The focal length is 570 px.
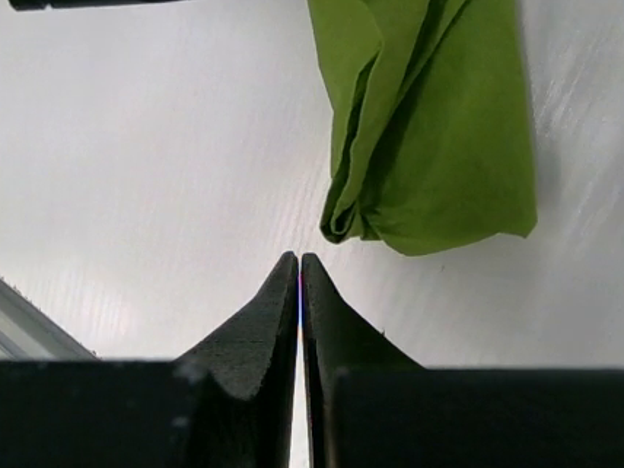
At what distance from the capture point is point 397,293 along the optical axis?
0.181m

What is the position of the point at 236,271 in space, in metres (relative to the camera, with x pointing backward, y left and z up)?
(-0.211, 0.028, -0.014)

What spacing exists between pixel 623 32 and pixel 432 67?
0.154ft

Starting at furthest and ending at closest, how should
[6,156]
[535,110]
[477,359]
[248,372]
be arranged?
1. [6,156]
2. [477,359]
3. [535,110]
4. [248,372]

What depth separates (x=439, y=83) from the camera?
0.144 m

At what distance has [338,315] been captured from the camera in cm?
10.4

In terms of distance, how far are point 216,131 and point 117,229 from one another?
0.224ft

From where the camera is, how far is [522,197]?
14.8 centimetres

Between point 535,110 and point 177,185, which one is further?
point 177,185

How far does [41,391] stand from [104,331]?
0.776ft

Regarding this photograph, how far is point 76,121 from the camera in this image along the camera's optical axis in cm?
24.0

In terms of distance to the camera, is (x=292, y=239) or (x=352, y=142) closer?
(x=352, y=142)

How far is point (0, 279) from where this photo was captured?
29.1 cm

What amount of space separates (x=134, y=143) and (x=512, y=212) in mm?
148

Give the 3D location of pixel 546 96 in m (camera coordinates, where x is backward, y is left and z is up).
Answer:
(-0.149, -0.062, 0.036)

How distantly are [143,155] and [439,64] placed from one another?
0.421 ft

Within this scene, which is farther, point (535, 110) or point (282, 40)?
point (282, 40)

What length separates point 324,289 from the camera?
0.120 meters

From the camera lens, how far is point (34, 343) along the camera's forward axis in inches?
11.17

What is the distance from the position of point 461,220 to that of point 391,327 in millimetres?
51

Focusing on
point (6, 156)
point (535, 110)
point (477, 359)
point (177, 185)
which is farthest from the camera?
point (6, 156)

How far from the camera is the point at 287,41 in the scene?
0.183 m

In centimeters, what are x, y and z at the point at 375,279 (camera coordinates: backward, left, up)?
(-18.4, -2.0, -1.4)
